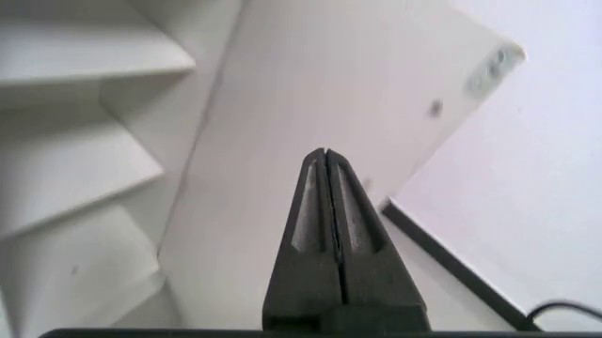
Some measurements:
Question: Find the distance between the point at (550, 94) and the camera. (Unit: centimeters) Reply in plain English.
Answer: Roughly 48.2cm.

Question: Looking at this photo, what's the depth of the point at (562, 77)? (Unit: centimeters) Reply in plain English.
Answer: Maybe 47.4cm.

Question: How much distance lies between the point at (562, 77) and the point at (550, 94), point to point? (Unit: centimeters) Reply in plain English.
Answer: Around 2.8cm.

